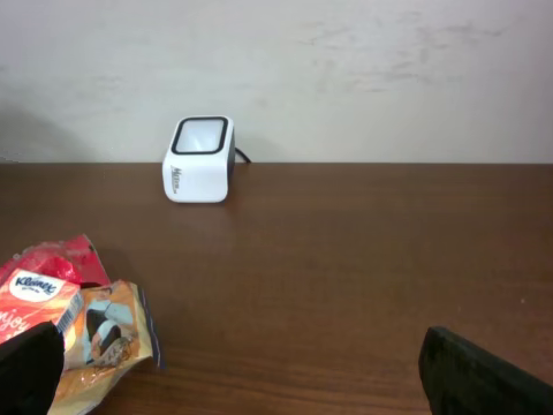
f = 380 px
Prompt: How far off is the surface at column 8, row 29 from whoever took this picture?
Response: 56.0 cm

Prompt: Determine whether the surface at column 2, row 325 is positioned farther from the camera than the surface at column 408, row 176. Return a boolean.
Response: false

Prompt: What depth does the camera see the surface at column 529, row 191 at?
Response: 52.7 cm

Prompt: The surface at column 457, row 77 — depth?
Response: 55.4 cm

Prompt: Which is further into the scene, the surface at column 81, row 316 or the surface at column 384, row 330?
Response: the surface at column 384, row 330

Prompt: dist the surface at column 408, row 176 to the surface at column 81, row 316?
Response: 47.8 cm

